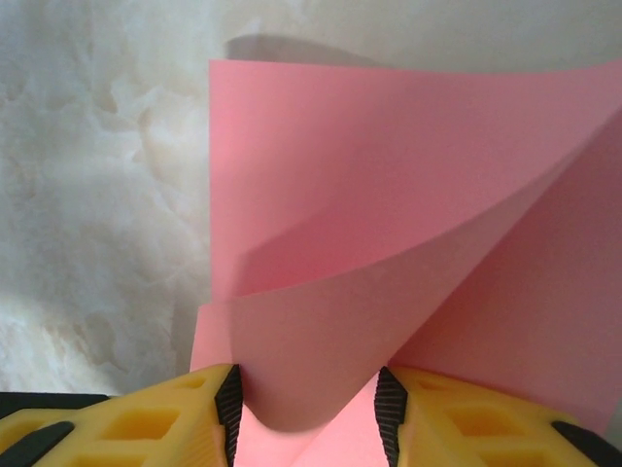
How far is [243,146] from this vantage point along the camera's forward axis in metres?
0.10

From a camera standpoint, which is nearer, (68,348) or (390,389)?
(390,389)

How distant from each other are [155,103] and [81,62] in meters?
0.04

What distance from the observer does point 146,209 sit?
0.13 metres

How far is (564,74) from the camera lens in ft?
0.20

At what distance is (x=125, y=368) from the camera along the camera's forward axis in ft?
0.55

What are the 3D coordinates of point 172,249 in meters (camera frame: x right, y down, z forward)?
(-0.047, 0.004, 0.129)

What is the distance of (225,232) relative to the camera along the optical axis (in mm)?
109

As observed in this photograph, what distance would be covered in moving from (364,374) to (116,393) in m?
0.15

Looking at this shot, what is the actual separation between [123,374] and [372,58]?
0.544 ft

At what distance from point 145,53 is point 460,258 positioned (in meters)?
0.11

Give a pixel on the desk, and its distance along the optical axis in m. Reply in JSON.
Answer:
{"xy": [97, 146], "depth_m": 0.140}

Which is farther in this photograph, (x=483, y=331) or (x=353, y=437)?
(x=353, y=437)

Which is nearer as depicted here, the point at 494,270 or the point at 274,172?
the point at 494,270

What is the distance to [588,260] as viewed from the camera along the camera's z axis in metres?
0.06

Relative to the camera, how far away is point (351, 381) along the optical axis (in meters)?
0.09

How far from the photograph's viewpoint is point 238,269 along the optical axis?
10.9 cm

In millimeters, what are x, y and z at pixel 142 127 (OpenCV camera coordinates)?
(-55, -36, 123)
